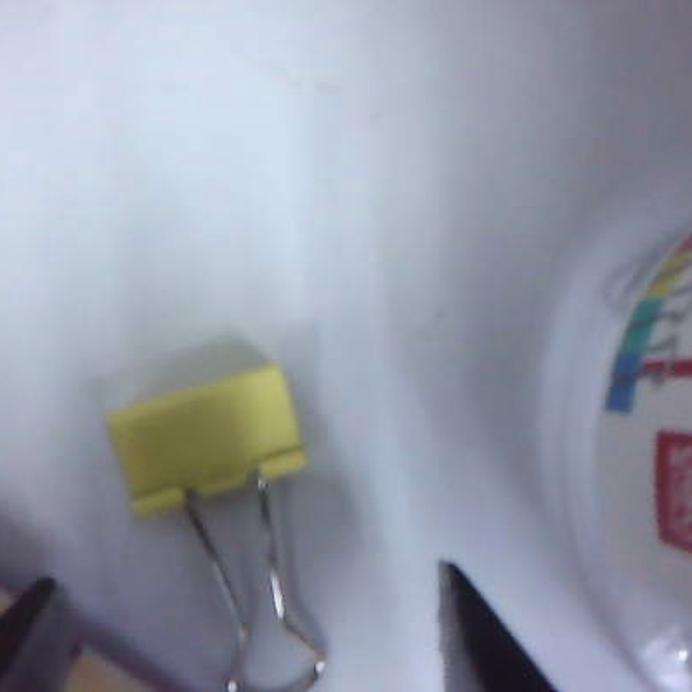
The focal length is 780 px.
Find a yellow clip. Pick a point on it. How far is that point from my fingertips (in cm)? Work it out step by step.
Where the fingertips would meet: at (251, 593), depth ≈ 9.5 cm
Yellow clip: at (203, 439), depth ≈ 11.2 cm
Ahead = object depth - fingertip depth = 11.2 - 9.5 = 1.7 cm
Right of the fingertips ≈ -0.9 cm
Down from the fingertips ≈ -1.5 cm
Total distance = √(ahead² + right² + down²) = √(1.7² + (-0.9)² + (-1.5)²) = 2.4 cm
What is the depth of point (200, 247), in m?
0.12
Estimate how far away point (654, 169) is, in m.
0.13
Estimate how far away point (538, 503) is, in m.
0.12
